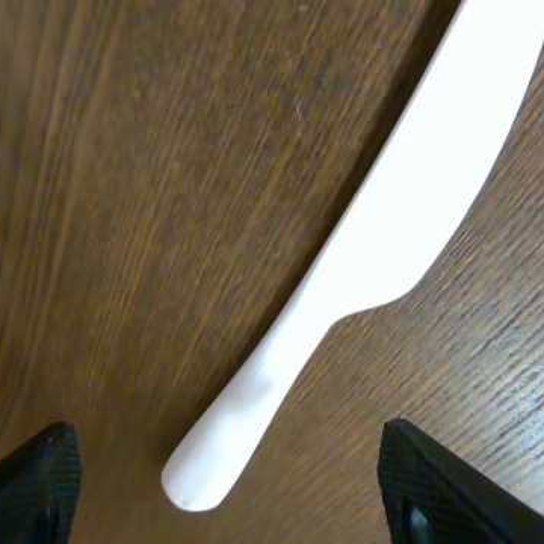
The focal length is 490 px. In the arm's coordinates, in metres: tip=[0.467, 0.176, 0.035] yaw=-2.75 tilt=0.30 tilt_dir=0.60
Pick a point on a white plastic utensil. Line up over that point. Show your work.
White plastic utensil: at (398, 225)
Spot straight below the gripper: (274, 328)
Error right in the picture ≈ 0.026 m
Error up in the picture ≈ 0.032 m
Picture right, in the arm's axes = (cos(yaw), sin(yaw)) = (cos(-2.75), sin(-2.75)) = (-0.924, -0.382)
Picture up, in the arm's axes = (-sin(yaw), cos(yaw)) = (0.382, -0.924)
Move = error right × picture right + error up × picture up = 0.026 × (-0.924, -0.382) + 0.032 × (0.382, -0.924) = (-0.012, -0.040) m
Goal = tip + move = (0.467, 0.176) + (-0.012, -0.040) = (0.455, 0.136) m
Distance to move = √((-0.012)² + (-0.040)²) = 0.042 m
Lined up to begin with (within 0.02 m)? 0.042 ≥ 0.02, so no
